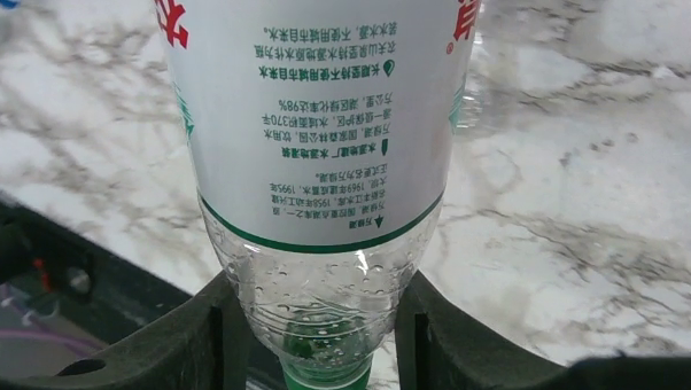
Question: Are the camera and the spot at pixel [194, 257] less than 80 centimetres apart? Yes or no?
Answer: Yes

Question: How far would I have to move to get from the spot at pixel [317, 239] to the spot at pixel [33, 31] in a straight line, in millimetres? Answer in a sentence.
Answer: As the crow flies, the spot at pixel [317, 239] to the spot at pixel [33, 31] is 448 millimetres.

